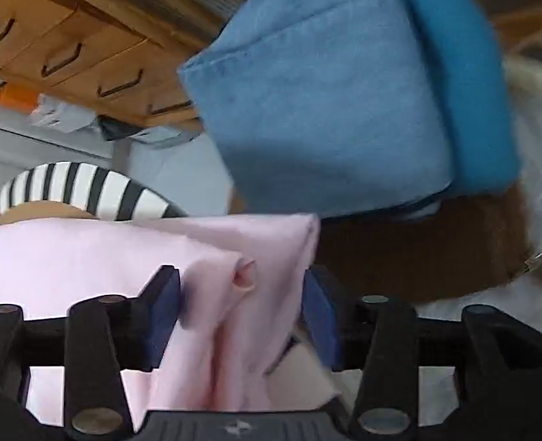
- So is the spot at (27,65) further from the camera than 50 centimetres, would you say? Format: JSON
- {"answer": true}
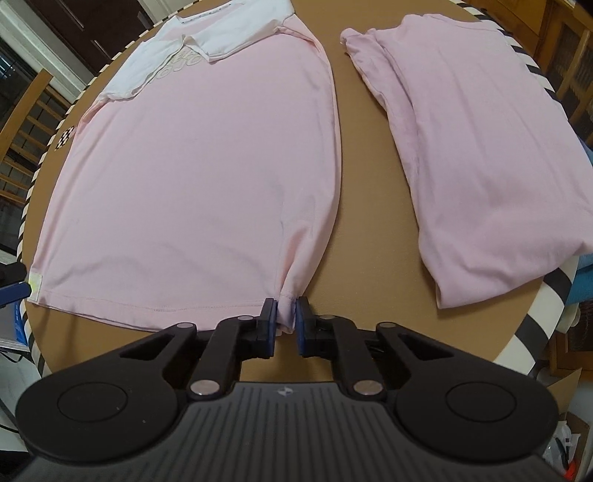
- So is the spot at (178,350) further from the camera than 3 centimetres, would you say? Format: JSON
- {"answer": true}
